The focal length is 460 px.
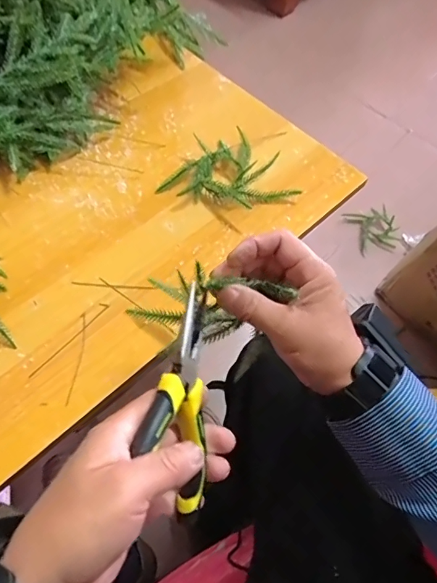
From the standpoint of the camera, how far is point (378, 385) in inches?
12.89

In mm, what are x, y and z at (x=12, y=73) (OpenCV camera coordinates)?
(-217, -229, 484)

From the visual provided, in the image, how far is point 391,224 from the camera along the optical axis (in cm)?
110.8

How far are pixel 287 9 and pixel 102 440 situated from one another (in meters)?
1.63

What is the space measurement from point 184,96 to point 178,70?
0.05m

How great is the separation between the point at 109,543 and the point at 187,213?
0.35m

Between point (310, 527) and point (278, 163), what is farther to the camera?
point (278, 163)

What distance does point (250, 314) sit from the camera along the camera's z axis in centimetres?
33.8

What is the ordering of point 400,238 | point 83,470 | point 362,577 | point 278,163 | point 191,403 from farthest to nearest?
1. point 400,238
2. point 278,163
3. point 362,577
4. point 191,403
5. point 83,470

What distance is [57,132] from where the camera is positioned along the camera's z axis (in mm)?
520

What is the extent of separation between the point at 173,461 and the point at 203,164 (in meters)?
0.36

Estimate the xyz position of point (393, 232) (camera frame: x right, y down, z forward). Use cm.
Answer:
(42.0, -14.1, 110.2)

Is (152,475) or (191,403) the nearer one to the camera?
(152,475)

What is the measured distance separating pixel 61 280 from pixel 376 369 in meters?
0.31

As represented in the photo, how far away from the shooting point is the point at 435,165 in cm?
131.7

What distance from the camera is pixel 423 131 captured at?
64.88 inches

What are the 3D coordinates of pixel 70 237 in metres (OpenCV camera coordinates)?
(-0.157, -0.057, 0.487)

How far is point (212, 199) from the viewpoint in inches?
20.66

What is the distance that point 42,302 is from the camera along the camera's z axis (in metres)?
0.45

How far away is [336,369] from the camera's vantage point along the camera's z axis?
1.072 feet

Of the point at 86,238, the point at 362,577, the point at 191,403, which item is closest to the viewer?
the point at 191,403

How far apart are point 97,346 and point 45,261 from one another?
0.11 m
